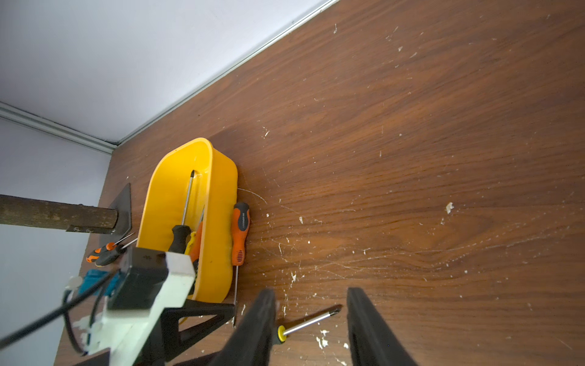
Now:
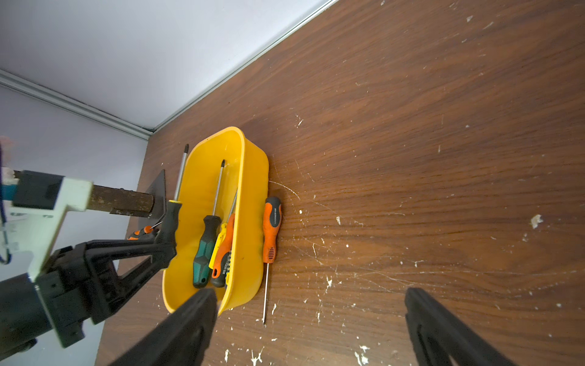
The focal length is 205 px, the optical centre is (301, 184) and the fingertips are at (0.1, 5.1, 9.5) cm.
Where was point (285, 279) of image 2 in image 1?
[253, 279]
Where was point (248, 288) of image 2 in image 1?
[217, 292]
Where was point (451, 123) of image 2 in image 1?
[389, 133]
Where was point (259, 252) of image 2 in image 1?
[228, 256]
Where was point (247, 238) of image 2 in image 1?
[215, 244]
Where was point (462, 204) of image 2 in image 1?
[398, 198]
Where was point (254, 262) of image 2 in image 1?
[223, 266]
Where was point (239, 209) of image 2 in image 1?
[207, 217]
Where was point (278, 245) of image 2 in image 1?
[247, 248]
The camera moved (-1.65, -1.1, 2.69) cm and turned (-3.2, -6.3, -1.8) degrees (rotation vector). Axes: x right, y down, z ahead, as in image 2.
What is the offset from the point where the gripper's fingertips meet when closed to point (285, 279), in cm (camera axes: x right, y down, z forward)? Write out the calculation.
In image 1: (253, 279)
Lens distortion: small
Without the rotation = (253, 279) rotated by (3.2, 6.3, 1.8) degrees = (274, 263)
Parallax in y = 263 - 279 = -16 px
Pixels from centre = 263 - 184 = 79 px
Depth = (focal length * move down - pixels from centre * move ahead) / parallax = (205 * (-1.1) - 79 * 2.69) / (-16) = (-225.5 - 212.51) / (-16) = -438.01 / (-16) = 27.4 cm
Right of the camera: about -2.2 cm
Down from the camera: about 11.9 cm
Offset = (right, down, depth) - fingertips = (-2.2, 11.9, 27.4) - (0.1, 5.1, 9.5) = (-2.3, 6.8, 17.9) cm
Is that point where the fingertips would close? no
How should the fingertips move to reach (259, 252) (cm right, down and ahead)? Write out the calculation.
In image 1: (228, 256)
Lens distortion: small
Without the rotation = (228, 256) rotated by (3.2, 6.3, 1.8) degrees = (252, 239)
Parallax in y = 239 - 252 = -13 px
Pixels from centre = 239 - 184 = 55 px
Depth = (focal length * move down - pixels from centre * move ahead) / parallax = (205 * (-1.1) - 55 * 2.69) / (-13) = (-225.5 - 147.95) / (-13) = -373.45 / (-13) = 28.7 cm
Right of the camera: about -5.9 cm
Down from the camera: about 9.0 cm
Offset = (right, down, depth) - fingertips = (-5.9, 9.0, 28.7) - (0.1, 5.1, 9.5) = (-6.0, 3.9, 19.2) cm
Is that point where the fingertips would close? no
